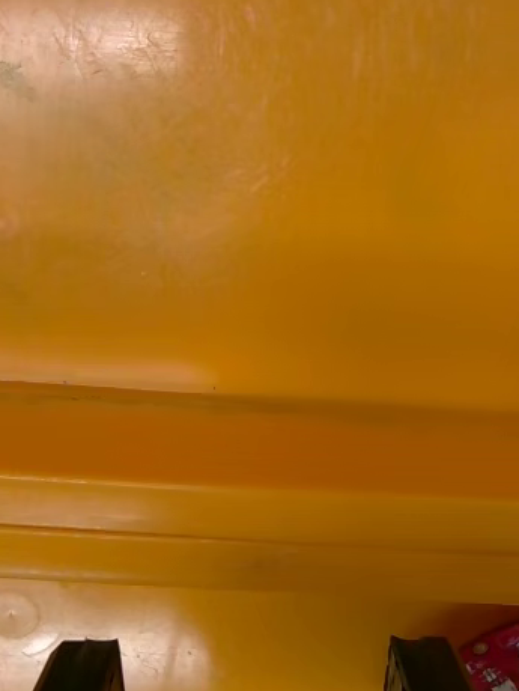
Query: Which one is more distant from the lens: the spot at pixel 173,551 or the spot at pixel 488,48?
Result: the spot at pixel 488,48
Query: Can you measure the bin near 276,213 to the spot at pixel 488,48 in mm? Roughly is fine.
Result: 83 millimeters
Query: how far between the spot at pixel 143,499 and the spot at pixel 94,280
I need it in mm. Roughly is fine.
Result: 85 millimeters
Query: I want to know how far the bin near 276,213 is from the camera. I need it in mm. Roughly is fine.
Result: 198 millimeters
